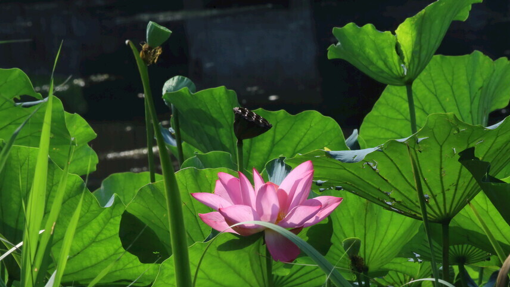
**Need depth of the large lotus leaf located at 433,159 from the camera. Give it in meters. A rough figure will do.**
1.33 m

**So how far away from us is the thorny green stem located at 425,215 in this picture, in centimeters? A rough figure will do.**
113 cm

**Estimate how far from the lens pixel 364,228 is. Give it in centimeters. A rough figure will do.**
155 cm

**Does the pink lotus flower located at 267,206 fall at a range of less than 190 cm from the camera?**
yes

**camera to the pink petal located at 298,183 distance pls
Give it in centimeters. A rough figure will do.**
120 cm

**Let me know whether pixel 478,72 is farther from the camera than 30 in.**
yes

